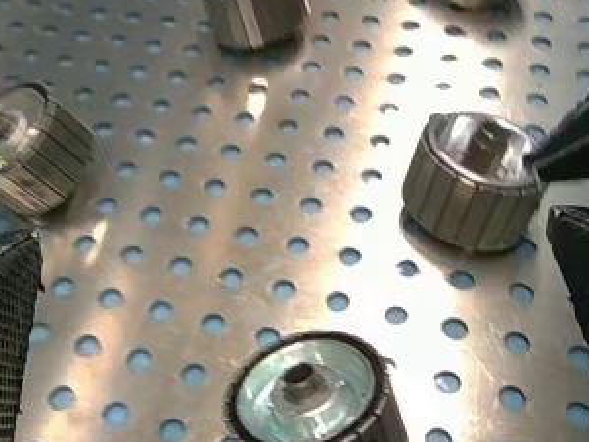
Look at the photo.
Range to point x=81, y=206? Roughly is fine. Tell me briefly.
Answer: 225 mm from the camera.
Find any metal rollers. Give the pixel, then the depth in millimetres.
Answer: x=317, y=401, 164 mm
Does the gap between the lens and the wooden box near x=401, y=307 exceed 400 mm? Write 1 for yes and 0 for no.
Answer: There isn't a wooden box in this view.
